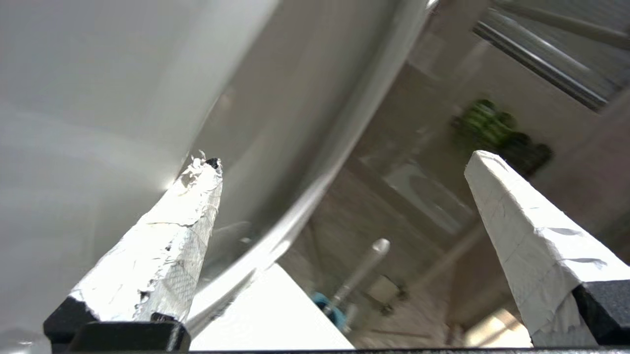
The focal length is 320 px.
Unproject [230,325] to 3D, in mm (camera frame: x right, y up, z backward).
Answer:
(-104, -178, -395)

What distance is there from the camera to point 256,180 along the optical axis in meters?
0.347

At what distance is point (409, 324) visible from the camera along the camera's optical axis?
3.661 ft

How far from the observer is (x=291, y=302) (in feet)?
1.543

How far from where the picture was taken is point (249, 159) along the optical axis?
32.7cm

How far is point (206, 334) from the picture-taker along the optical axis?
1.218 ft

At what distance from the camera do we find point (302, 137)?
35.4 centimetres

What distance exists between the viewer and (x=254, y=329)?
0.407m

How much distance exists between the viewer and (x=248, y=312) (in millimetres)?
422

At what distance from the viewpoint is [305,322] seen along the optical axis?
45.7 centimetres

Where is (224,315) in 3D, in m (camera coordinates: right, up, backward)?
(-0.113, -0.168, -0.401)
